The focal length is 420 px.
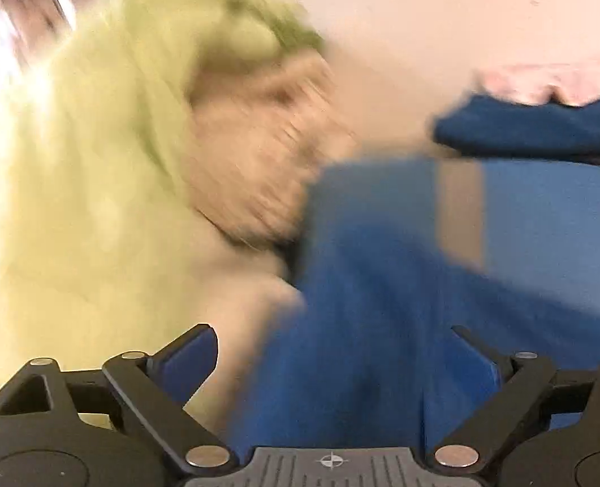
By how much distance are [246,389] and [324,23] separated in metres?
0.647

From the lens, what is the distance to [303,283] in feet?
1.478

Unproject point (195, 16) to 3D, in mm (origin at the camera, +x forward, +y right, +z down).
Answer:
(375, -109, -227)

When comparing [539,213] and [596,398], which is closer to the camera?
[596,398]

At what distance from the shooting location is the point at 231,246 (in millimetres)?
433

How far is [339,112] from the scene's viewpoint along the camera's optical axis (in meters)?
0.765

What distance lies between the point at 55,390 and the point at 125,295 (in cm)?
18.3

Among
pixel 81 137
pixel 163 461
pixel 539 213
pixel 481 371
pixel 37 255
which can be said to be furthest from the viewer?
pixel 539 213

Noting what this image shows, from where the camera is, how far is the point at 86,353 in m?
0.225

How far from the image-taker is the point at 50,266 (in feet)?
0.752

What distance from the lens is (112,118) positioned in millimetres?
278

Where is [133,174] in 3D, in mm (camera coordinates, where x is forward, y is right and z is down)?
(273, -114, -47)

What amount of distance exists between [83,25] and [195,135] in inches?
6.48

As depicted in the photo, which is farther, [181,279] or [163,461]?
[181,279]

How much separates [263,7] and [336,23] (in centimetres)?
23.7

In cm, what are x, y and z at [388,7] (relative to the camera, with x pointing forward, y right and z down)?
(65.3, 15.0, -41.6)

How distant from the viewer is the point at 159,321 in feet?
0.860

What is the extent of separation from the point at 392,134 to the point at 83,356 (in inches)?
25.58

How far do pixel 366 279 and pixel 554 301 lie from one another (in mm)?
192

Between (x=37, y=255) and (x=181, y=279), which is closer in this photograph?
(x=37, y=255)

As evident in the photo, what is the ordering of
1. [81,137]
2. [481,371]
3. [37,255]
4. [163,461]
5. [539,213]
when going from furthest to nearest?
[539,213], [81,137], [37,255], [481,371], [163,461]

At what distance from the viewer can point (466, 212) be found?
39.1 cm

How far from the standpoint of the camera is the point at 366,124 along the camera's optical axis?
0.753 m
